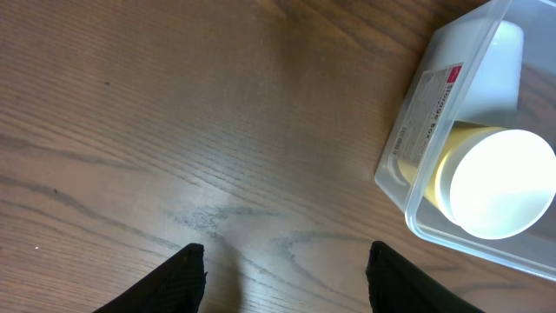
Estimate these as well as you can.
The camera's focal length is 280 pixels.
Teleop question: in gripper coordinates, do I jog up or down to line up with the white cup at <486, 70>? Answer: up
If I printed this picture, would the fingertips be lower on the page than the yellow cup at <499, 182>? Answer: yes
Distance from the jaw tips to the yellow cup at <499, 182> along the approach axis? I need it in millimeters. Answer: 94 millimeters
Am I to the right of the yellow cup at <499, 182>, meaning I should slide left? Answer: no
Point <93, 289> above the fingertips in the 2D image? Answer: no
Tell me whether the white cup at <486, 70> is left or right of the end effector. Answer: right
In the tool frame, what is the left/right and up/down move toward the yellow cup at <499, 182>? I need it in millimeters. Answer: 151 millimeters right / 28 millimeters down
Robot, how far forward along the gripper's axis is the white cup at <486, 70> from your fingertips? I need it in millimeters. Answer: 145 millimeters
